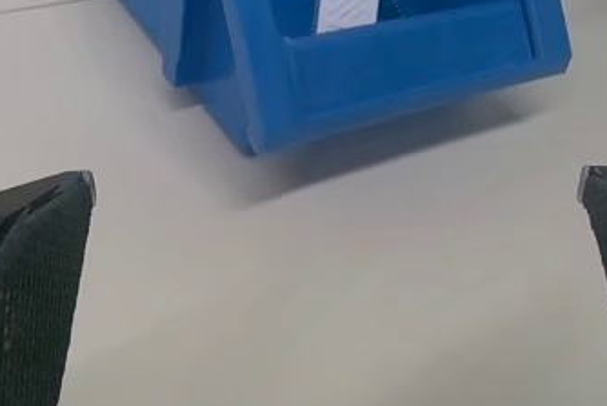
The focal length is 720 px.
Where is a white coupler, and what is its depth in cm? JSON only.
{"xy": [344, 8], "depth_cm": 24.5}
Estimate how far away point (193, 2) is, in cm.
21.9
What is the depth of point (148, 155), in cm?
22.0
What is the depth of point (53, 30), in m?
0.27
